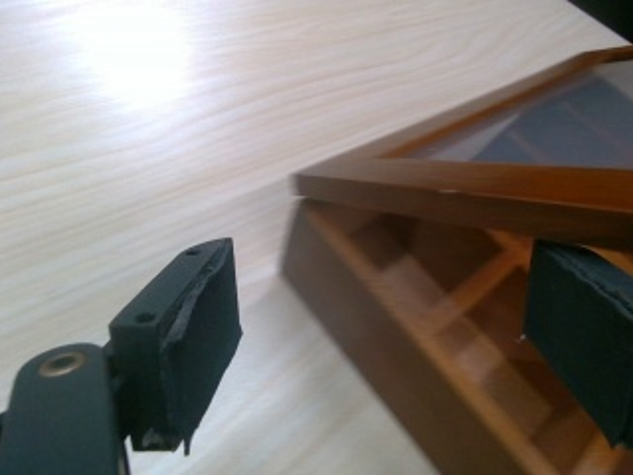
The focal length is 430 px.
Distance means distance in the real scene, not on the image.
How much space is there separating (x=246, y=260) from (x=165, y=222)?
0.04 meters

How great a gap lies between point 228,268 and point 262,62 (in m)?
0.24

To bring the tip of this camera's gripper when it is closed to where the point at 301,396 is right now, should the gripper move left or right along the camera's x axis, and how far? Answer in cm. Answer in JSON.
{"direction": "left", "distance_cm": 2.2}

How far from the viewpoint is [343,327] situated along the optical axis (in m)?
0.18

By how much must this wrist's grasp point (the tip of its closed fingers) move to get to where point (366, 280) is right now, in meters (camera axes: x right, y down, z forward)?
(0.002, 0.009, 0.041)

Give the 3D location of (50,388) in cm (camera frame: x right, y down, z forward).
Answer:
(-3.5, 2.0, 5.7)

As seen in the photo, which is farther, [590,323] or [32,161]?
[32,161]

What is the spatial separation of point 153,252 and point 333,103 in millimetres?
156

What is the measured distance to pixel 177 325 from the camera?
69 millimetres

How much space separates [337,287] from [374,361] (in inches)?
1.26

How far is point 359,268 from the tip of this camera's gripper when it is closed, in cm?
4.4

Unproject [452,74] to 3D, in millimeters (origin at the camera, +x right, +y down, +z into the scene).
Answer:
(111, -133, 343)

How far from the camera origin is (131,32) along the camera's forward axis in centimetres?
28.4

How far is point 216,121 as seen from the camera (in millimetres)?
253

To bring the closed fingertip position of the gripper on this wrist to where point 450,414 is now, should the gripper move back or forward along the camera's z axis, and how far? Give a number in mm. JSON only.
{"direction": "forward", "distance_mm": 29}

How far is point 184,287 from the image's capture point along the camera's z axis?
74 mm

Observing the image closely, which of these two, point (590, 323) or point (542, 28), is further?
point (542, 28)

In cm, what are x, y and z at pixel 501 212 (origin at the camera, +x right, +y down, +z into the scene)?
(4.1, -0.5, 9.2)

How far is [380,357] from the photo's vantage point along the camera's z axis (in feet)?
0.53

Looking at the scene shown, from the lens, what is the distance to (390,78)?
0.32 meters

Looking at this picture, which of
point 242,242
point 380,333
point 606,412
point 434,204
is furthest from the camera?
point 242,242

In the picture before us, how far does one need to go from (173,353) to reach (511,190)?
7.7cm

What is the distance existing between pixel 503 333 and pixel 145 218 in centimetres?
18.0

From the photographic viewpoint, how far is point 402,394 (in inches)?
6.30

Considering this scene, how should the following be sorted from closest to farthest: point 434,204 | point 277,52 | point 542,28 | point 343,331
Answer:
point 434,204 < point 343,331 < point 277,52 < point 542,28

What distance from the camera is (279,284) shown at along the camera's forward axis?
0.658 feet

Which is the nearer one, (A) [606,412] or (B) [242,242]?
(A) [606,412]
